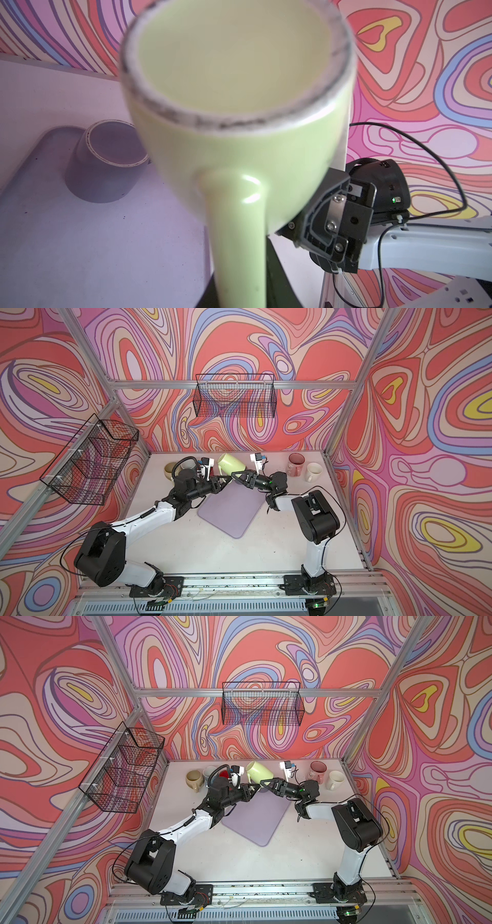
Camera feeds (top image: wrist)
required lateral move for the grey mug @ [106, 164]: Left.
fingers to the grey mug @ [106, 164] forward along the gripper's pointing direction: 12.0 cm.
